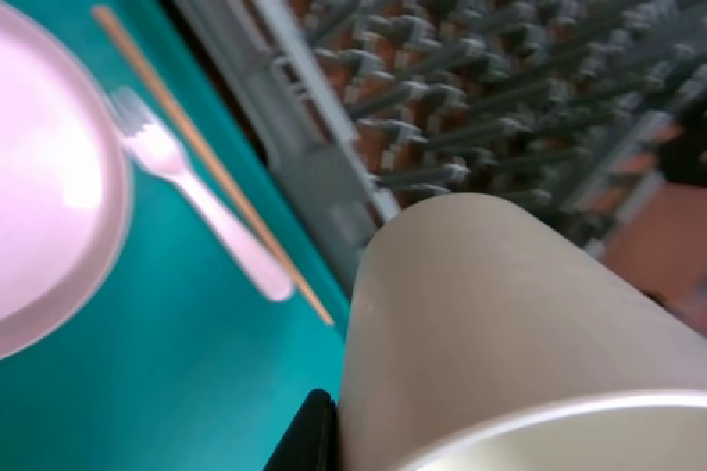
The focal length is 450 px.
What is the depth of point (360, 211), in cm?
25.0
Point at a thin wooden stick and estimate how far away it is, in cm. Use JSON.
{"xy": [159, 84], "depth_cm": 26.2}
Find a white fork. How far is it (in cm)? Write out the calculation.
Pixel: (152, 145)
Endpoints: (111, 99), (288, 297)
Size in pixels = sqrt((288 - 111)^2 + (297 - 99)^2) = 266 px
Real size: about 15.8 cm
Distance from the camera = focal length * real size / size in pixels = 450 * 15.8 / 266 = 26.7 cm
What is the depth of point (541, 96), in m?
0.40
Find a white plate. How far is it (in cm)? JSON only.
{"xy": [13, 172], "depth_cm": 23.2}
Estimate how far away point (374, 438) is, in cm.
6.9
